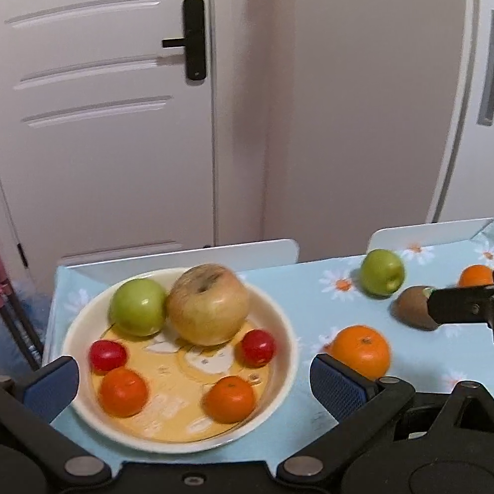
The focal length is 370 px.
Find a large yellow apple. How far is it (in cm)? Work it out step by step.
Pixel: (209, 303)
Edge pixels: (187, 342), (228, 268)
Span in pixels = √((228 − 187)² + (342 − 268)²) = 85 px
True span ≈ 7.4 cm
Distance from the camera = focal length × true span / span in pixels = 370 × 7.4 / 85 = 32.2 cm
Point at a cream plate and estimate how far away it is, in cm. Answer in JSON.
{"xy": [278, 323], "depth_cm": 32.6}
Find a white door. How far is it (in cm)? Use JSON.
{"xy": [99, 104], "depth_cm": 106.1}
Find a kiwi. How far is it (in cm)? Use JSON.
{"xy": [412, 306], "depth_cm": 34.2}
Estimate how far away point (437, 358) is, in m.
0.316
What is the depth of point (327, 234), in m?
0.929
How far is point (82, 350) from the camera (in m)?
0.319
